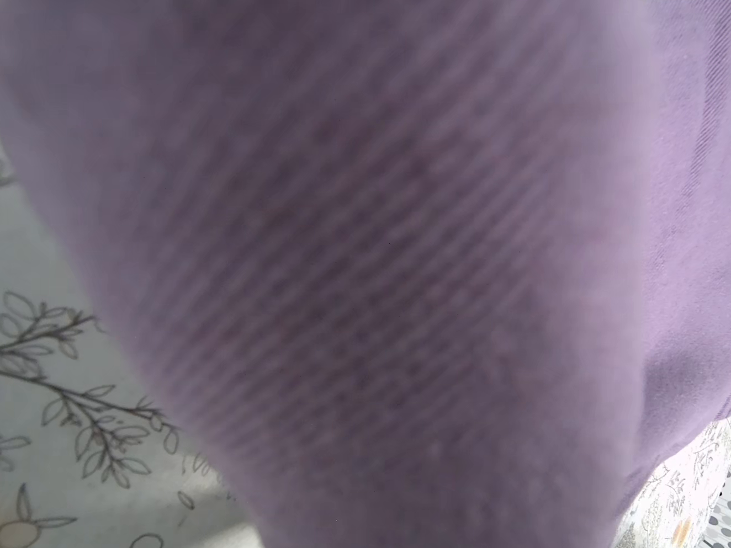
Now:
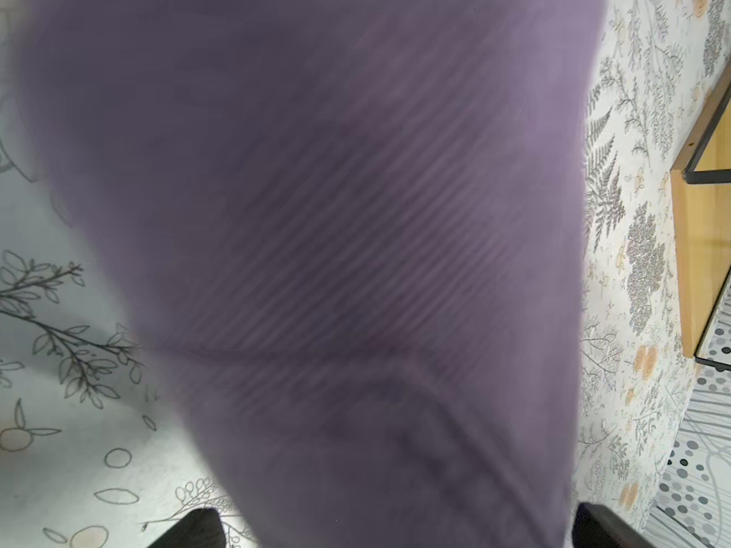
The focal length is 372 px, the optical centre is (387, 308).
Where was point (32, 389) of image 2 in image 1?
[41, 471]
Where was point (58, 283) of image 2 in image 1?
[77, 332]
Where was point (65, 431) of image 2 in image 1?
[82, 519]
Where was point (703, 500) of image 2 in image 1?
out of view
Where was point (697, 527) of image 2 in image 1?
out of view
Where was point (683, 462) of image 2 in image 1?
out of view
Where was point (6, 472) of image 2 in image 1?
out of view
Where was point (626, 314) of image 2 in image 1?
hidden
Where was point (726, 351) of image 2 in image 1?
out of view
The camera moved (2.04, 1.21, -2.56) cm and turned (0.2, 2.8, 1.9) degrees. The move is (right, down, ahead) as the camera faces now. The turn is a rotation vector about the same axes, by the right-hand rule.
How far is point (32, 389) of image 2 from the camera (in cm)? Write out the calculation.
In image 1: (41, 471)
Lens distortion: small, but non-square pixels can throw off triangulation
Depth ~ 9.2 cm
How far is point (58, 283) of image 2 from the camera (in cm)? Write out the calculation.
In image 1: (77, 332)
Lens distortion: small
With the camera's turn undone = (77, 332) rotated by (-0.2, -2.8, -1.9) degrees = (46, 345)
Disparity in y = 345 - 283 = 62 px
Pixels from centre = 345 - 308 = 37 px
Depth = (focal length * move down - pixels from centre * move ahead) / disparity = (372 * 1.21 - 37 * (-2.56)) / 62 = (450.12 - (-94.72)) / 62 = 544.84 / 62 = 8.8 cm
